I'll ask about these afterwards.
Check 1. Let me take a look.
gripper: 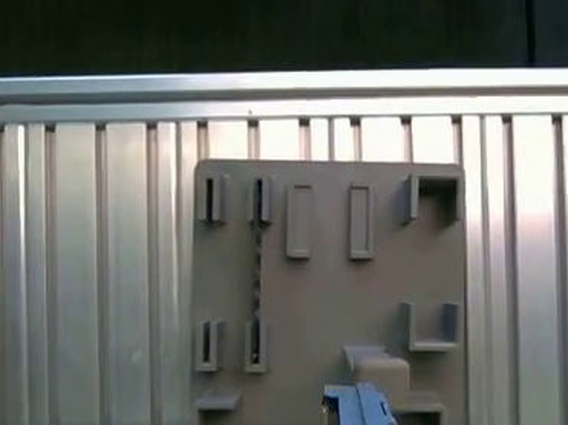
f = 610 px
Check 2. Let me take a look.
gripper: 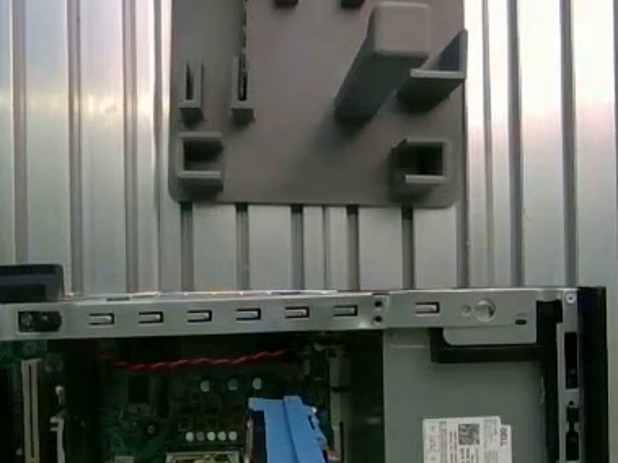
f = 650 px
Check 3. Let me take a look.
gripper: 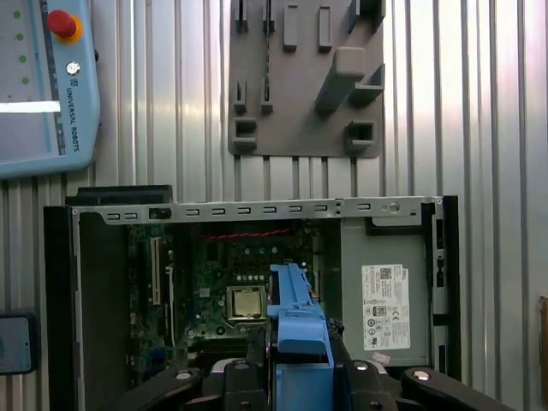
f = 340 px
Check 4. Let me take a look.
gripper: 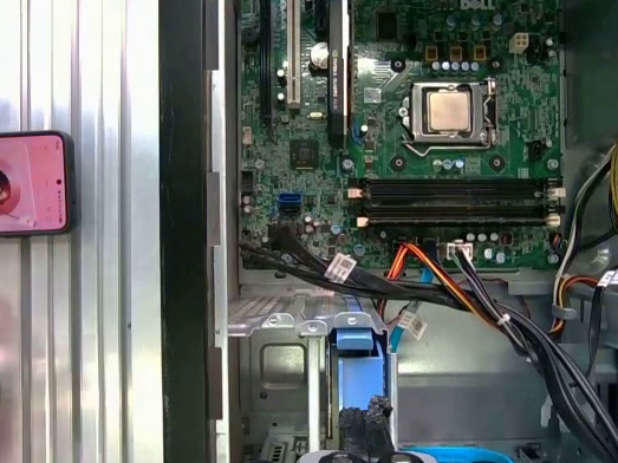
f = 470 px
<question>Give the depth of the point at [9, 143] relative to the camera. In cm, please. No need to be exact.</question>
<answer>37 centimetres</answer>
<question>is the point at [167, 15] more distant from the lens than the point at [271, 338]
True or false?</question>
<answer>False</answer>
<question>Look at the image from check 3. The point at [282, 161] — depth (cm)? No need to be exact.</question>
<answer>46 centimetres</answer>
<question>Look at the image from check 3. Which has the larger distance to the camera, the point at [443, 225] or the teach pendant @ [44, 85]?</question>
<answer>The teach pendant @ [44, 85]</answer>
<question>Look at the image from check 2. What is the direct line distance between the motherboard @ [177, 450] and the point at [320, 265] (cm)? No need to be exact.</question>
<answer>16 centimetres</answer>
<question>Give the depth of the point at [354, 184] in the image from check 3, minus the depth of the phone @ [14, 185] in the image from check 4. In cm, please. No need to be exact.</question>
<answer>10 centimetres</answer>
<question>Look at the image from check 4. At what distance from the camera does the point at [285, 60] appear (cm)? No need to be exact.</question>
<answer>35 centimetres</answer>
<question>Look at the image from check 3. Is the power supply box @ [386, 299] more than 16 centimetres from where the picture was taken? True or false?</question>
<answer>True</answer>
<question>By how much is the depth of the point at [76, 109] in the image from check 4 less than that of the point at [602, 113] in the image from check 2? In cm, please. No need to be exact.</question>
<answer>12 centimetres</answer>
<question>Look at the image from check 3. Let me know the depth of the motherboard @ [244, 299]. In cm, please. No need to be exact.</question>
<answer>44 centimetres</answer>
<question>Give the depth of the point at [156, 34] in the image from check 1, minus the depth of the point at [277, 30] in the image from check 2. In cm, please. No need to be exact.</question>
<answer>90 centimetres</answer>
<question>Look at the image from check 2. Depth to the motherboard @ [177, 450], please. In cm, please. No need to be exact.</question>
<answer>43 centimetres</answer>
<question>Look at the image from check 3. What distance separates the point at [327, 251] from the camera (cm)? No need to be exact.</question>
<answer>40 centimetres</answer>
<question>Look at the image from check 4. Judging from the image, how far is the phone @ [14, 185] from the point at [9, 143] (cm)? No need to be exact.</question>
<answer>3 centimetres</answer>
